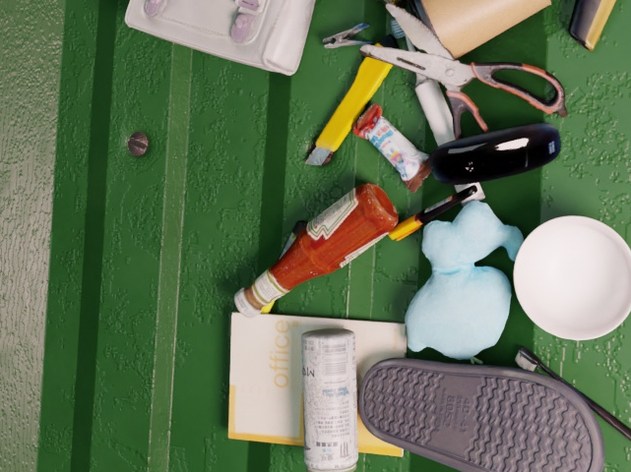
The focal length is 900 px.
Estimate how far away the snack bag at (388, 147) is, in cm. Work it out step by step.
Edge pixels: (362, 113), (426, 178)
Real size across the line of sight ≈ 10.0 cm
Size in the image = √((426 - 362)² + (178 - 113)²) = 91 px
Distance = focal length · real size / size in the image = 900 · 10.0 / 91 = 98.9 cm
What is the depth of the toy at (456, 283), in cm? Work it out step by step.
Edge pixels: (479, 201), (449, 358)
Real size across the line of sight ≈ 16.6 cm
Size in the image = √((479 - 449)² + (358 - 201)²) = 160 px
Distance = focal length · real size / size in the image = 900 · 16.6 / 160 = 93.4 cm
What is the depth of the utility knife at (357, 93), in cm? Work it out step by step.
Edge pixels: (393, 38), (312, 165)
Real size across the line of sight ≈ 16.9 cm
Size in the image = √((393 - 312)² + (165 - 38)²) = 151 px
Distance = focal length · real size / size in the image = 900 · 16.9 / 151 = 100.7 cm
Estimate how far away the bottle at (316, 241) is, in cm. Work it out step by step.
Edge pixels: (237, 309), (389, 198)
Real size across the line of sight ≈ 20.6 cm
Size in the image = √((389 - 237)² + (309 - 198)²) = 188 px
Distance = focal length · real size / size in the image = 900 · 20.6 / 188 = 98.6 cm
